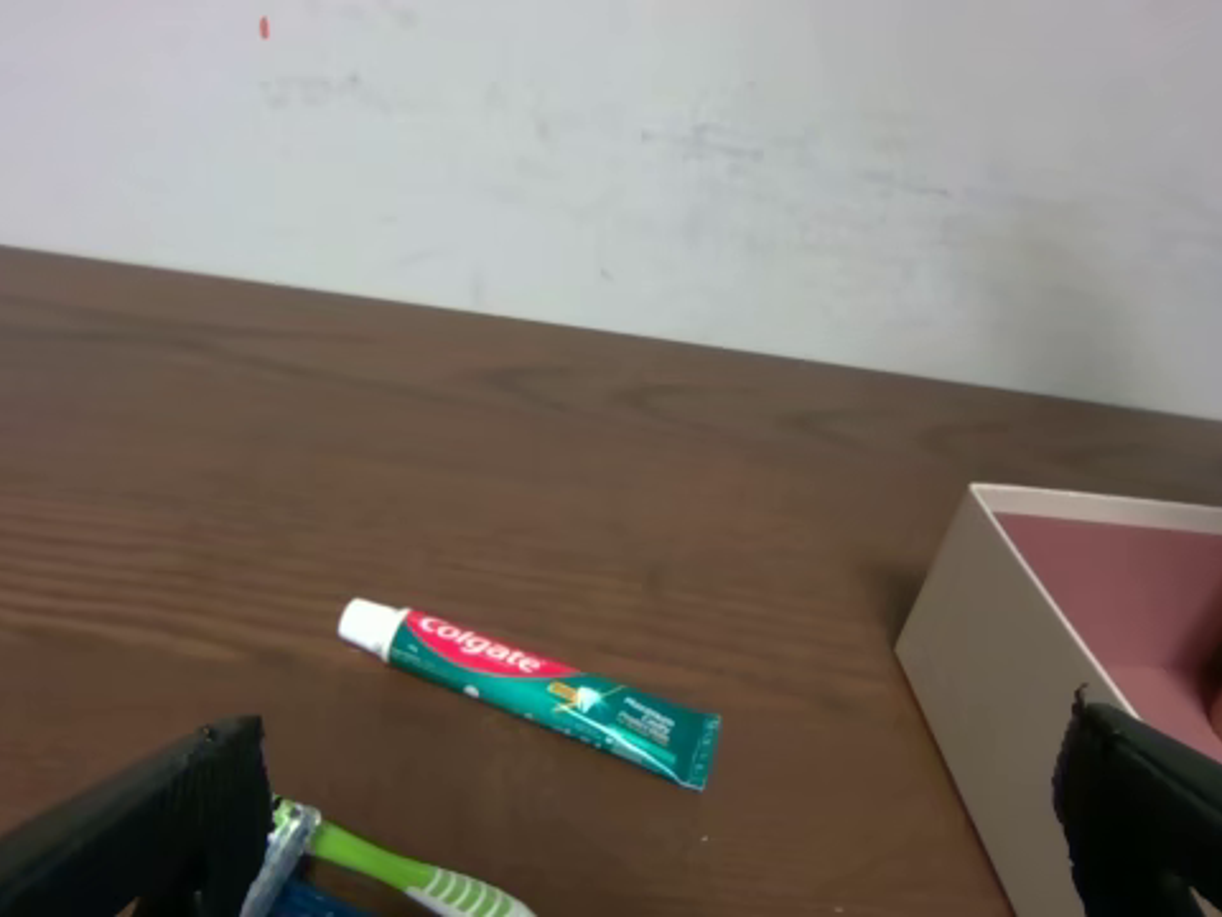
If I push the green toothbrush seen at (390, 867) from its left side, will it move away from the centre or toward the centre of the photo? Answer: toward the centre
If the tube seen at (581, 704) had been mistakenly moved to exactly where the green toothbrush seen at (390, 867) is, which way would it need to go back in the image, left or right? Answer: right
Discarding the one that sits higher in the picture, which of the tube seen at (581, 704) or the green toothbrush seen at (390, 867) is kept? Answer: the green toothbrush
